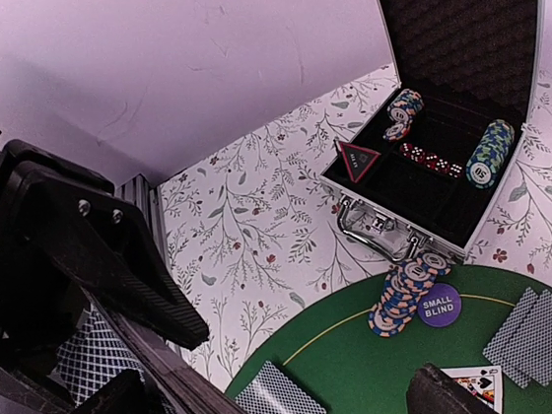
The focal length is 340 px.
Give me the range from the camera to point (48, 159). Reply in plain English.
Around 11cm.
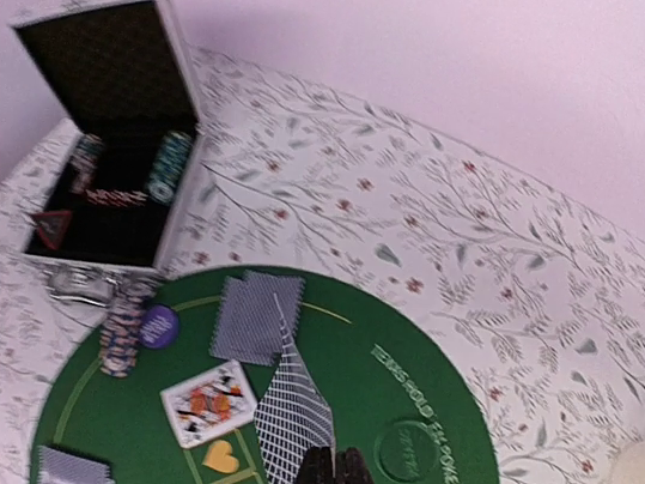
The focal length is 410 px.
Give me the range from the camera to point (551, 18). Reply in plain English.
Around 33cm.
